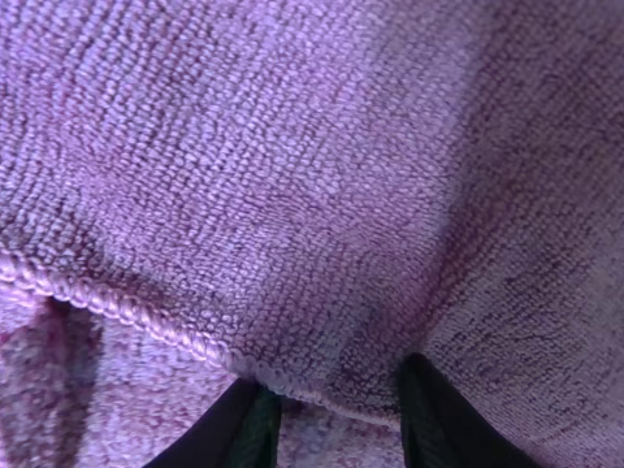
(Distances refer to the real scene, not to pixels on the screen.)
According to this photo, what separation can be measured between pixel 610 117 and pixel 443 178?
0.132 feet

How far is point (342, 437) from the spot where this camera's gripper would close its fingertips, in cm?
2.1

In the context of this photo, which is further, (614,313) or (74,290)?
(614,313)

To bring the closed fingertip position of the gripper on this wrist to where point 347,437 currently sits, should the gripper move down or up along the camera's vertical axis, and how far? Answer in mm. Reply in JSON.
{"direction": "down", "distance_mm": 18}

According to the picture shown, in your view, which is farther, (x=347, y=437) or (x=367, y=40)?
(x=347, y=437)

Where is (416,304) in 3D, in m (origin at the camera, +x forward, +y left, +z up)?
(0.096, -0.024, -0.016)

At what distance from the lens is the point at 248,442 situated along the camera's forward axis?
6.9 cm

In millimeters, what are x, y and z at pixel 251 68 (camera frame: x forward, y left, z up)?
(77, 11, 30)

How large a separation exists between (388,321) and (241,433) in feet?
0.144

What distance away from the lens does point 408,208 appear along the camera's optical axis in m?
0.089

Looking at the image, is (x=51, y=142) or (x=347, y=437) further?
(x=347, y=437)

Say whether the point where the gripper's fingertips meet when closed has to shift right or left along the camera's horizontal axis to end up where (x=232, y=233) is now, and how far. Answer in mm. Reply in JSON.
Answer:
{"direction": "left", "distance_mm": 21}

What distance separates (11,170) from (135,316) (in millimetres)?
35

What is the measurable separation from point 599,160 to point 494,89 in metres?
0.032

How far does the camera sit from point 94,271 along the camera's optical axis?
0.084 meters

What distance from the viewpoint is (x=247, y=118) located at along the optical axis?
0.079m

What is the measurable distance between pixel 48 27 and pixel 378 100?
2.27 inches

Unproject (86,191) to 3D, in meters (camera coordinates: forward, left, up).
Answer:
(0.080, 0.042, 0.008)

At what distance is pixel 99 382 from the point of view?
9.4cm

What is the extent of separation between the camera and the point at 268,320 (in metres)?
0.092

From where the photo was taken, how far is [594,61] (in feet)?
0.276

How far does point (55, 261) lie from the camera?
0.270 feet

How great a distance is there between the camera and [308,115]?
8.0cm

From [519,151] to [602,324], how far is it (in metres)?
0.055

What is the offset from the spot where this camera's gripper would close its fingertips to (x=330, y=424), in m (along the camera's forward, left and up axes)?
(0.010, 0.000, -0.013)
